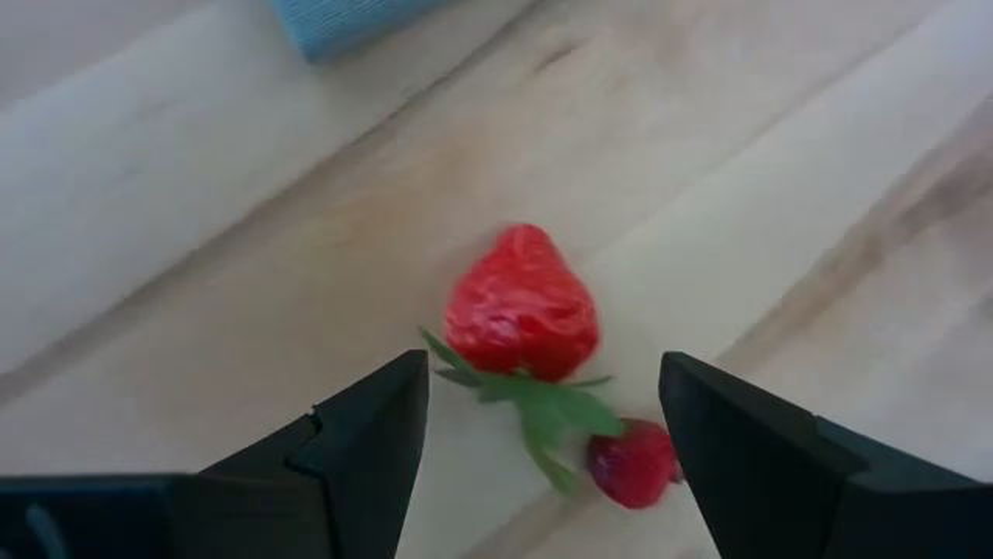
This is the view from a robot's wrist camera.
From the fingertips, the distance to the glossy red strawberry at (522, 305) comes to 0.02 metres.
